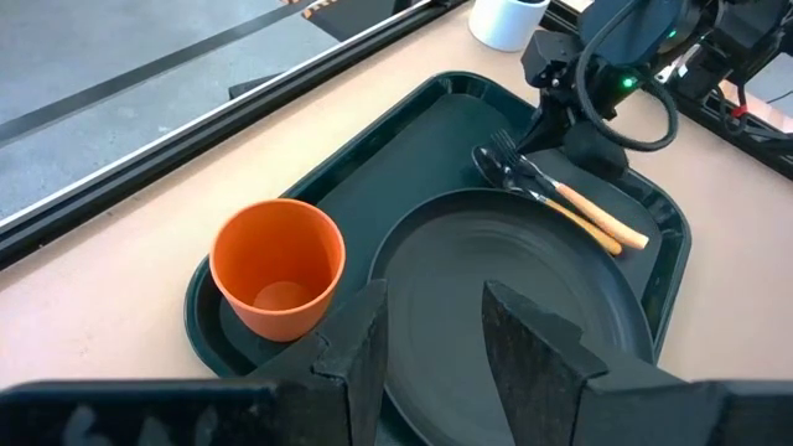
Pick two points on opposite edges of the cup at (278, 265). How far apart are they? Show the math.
Actual size ≈ 9.2 cm
Edge pixels: (234, 310), (328, 216)
Apparent size = √((328 − 234)² + (310 − 216)²) = 133 px
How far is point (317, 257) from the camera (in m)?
0.33
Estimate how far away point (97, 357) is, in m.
0.29
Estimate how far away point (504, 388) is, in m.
0.09
